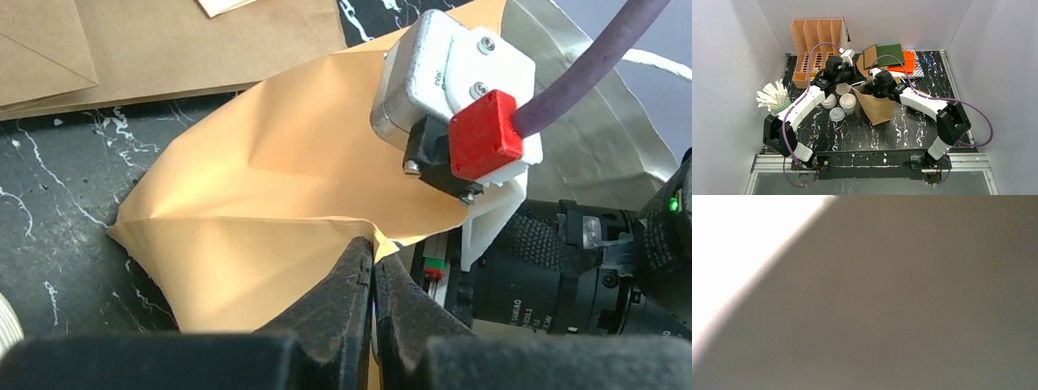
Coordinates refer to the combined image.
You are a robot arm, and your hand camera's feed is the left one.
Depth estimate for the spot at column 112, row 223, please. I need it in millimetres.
Relative to the camera, the spot at column 112, row 223 sits at a depth of 330 mm.
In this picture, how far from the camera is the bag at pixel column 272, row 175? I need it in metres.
The bag at pixel column 272, row 175 sits 0.206 m from the camera.
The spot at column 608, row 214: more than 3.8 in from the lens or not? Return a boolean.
True
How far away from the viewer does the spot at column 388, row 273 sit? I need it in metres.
The spot at column 388, row 273 appears at a camera distance of 0.109 m.
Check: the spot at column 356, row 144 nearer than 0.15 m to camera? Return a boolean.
False
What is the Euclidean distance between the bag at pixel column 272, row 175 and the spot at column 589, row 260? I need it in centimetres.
The Euclidean distance from the bag at pixel column 272, row 175 to the spot at column 589, row 260 measures 13.1 cm.
